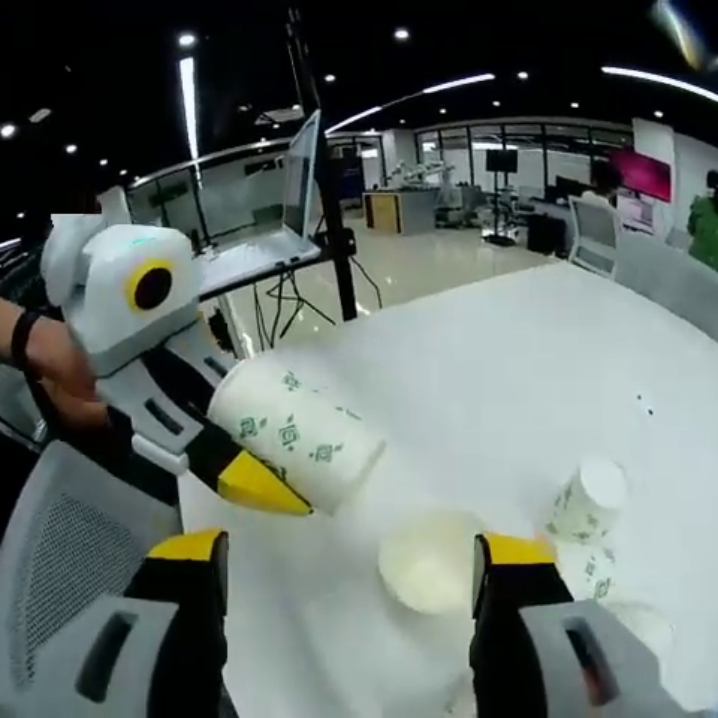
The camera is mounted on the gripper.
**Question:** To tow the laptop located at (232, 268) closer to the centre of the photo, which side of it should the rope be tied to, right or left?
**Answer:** right

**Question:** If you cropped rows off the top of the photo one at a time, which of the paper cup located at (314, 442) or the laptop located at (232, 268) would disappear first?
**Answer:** the laptop

